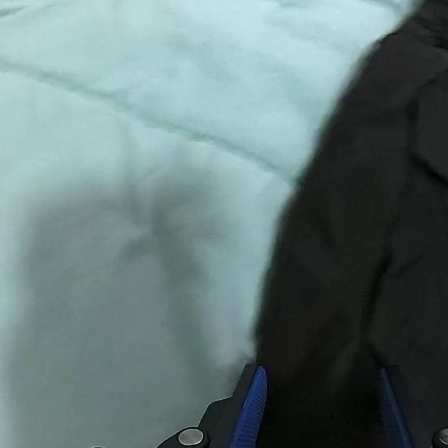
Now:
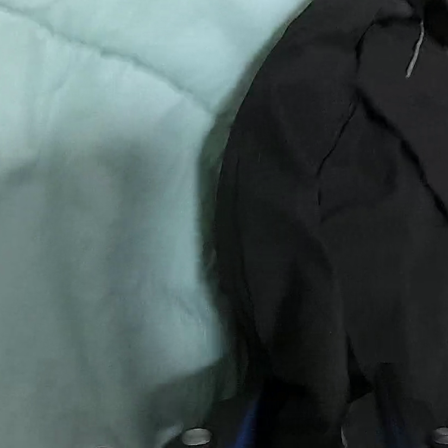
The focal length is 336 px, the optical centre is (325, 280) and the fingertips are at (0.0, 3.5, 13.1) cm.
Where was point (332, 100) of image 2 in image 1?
[394, 166]
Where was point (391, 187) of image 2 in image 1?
out of view
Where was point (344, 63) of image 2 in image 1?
[400, 128]
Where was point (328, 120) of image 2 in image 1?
[392, 184]
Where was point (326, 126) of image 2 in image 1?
[394, 190]
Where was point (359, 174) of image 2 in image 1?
[426, 228]
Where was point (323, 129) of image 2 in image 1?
[392, 194]
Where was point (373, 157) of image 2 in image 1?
[437, 211]
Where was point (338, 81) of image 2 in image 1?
[397, 147]
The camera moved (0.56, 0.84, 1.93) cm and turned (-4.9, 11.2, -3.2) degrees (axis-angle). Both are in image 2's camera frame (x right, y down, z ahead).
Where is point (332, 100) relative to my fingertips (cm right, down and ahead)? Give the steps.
Match in image 1: (394, 166)
Lens distortion: too large to triangulate
Depth: about 11.5 cm
Right of the camera: about 0.3 cm
Down from the camera: about -6.9 cm
From the fingertips = (right, down, depth) - fingertips = (0.3, -6.9, 11.5) - (0.0, 3.5, 13.1) = (0.3, -10.4, -1.6) cm
Would the fingertips close on that exact spot? no
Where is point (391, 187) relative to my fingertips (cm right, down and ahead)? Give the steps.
Match in image 1: out of view, so can't triangulate
Depth: about 14.9 cm
Right of the camera: about 3.1 cm
Down from the camera: about -4.3 cm
From the fingertips = (right, down, depth) - fingertips = (3.1, -4.3, 14.9) - (0.0, 3.5, 13.1) = (3.1, -7.8, 1.8) cm
Would the fingertips close on that exact spot? no
